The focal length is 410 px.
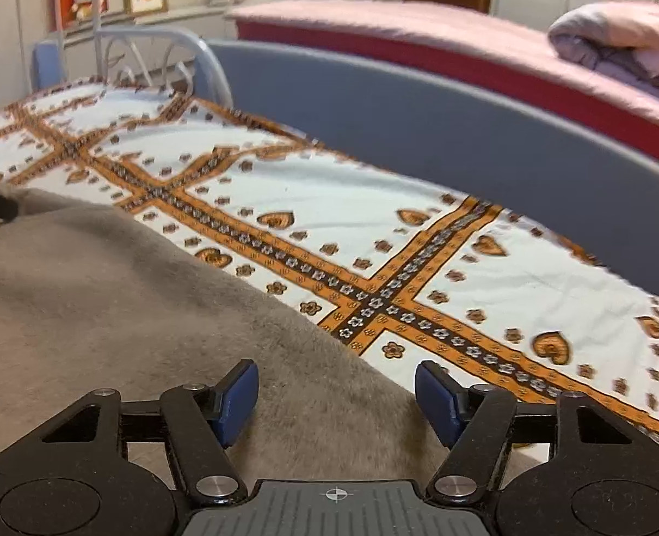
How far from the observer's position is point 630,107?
0.581 meters

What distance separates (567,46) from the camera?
2.372ft

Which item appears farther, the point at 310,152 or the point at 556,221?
the point at 556,221

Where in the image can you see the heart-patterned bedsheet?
(390, 226)

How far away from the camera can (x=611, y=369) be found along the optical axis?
0.609ft

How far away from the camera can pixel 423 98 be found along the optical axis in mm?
797

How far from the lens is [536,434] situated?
0.078 meters

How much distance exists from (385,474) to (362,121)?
882mm

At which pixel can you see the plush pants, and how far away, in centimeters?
(81, 308), 18.6 centimeters

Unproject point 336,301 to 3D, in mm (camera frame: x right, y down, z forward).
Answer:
(4, 18, 223)

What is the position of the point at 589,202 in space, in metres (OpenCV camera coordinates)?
(0.506, -0.128, 0.672)

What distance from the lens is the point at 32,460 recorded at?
0.052 metres

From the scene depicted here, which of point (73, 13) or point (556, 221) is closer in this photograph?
point (556, 221)

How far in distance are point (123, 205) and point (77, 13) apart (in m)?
1.933

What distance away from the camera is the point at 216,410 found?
9.0 centimetres

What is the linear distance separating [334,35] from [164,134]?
69.7 cm

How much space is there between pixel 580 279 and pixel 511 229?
0.067m

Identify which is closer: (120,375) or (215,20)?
(120,375)

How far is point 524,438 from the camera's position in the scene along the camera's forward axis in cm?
8.0
